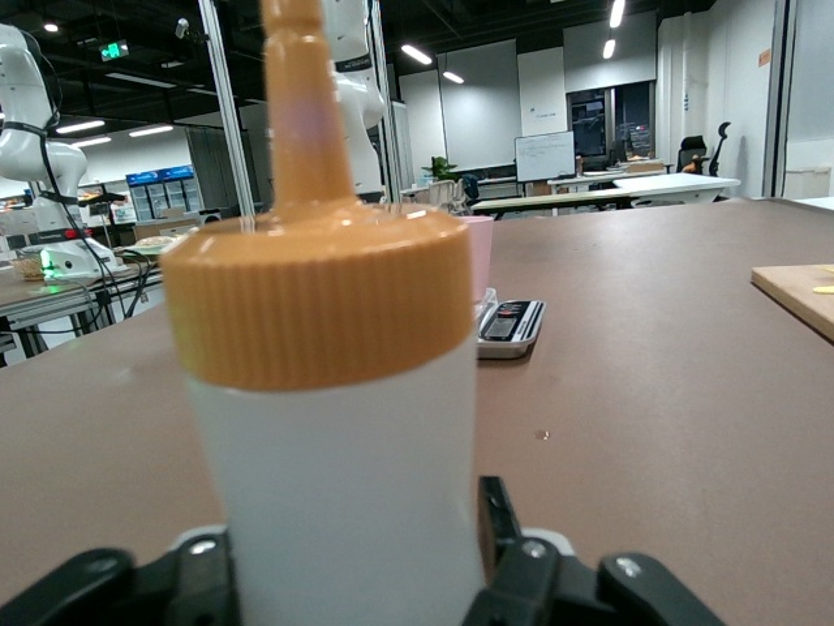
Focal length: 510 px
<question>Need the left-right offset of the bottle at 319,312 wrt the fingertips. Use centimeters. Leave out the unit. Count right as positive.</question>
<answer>-0.5</answer>
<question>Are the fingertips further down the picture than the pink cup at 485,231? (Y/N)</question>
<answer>Y.</answer>
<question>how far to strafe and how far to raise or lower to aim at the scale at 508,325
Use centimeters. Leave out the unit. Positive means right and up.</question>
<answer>10.0, 1.2</answer>
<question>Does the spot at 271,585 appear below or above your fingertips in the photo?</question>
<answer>Below.</answer>
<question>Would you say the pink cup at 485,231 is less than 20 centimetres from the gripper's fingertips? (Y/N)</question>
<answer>N.</answer>
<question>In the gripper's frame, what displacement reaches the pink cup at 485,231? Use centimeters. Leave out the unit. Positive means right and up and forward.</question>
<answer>7.9, 10.3, 35.4</answer>
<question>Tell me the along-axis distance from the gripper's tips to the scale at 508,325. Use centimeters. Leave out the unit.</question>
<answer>33.0</answer>
